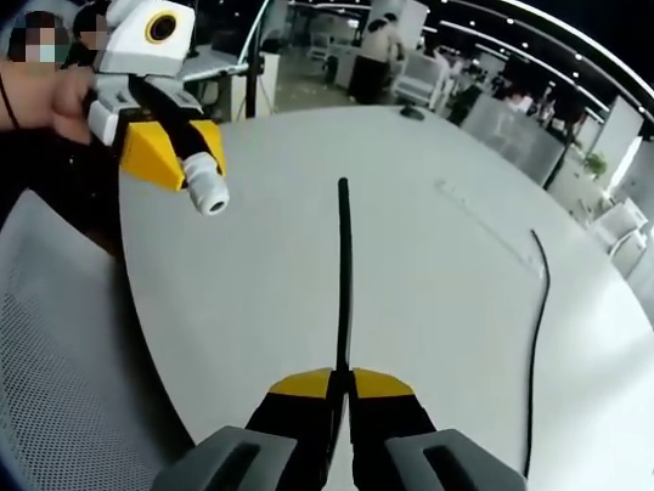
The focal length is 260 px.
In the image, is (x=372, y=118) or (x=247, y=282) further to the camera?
(x=372, y=118)

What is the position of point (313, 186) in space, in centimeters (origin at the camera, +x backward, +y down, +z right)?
(-43.5, -10.2, -2.4)

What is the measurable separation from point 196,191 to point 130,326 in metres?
0.235

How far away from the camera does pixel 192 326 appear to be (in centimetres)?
23.9

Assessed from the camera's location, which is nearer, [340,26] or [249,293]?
[249,293]

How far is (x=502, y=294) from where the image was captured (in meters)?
0.340

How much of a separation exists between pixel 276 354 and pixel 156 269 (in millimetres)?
187

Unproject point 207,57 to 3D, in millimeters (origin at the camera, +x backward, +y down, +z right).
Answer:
(-557, -563, -364)

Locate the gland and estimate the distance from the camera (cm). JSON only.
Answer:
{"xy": [208, 190], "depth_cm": 11.3}

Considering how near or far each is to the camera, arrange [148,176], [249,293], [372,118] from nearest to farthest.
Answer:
[148,176], [249,293], [372,118]

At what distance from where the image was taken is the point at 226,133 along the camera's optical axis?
53.5 cm

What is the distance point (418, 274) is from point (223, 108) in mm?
2193

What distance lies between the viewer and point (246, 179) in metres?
0.420

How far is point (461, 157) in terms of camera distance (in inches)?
27.02

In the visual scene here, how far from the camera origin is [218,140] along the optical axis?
14.4cm

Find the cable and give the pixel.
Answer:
[343,276]

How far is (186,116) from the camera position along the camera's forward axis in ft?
0.451

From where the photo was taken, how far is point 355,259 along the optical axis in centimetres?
34.0

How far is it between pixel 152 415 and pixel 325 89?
416.6 centimetres
